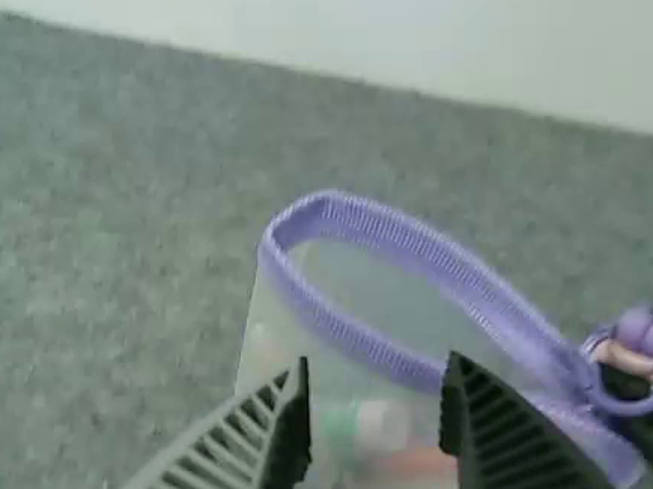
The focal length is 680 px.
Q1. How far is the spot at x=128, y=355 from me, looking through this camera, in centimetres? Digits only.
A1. 36.8

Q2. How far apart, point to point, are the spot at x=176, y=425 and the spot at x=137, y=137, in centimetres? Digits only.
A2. 20.8

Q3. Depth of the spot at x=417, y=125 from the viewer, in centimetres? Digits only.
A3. 57.1

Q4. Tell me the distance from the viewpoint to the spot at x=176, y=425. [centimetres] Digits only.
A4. 35.1

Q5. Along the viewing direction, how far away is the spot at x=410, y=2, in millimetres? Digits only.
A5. 535

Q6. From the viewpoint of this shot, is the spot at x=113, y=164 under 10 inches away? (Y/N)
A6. N.

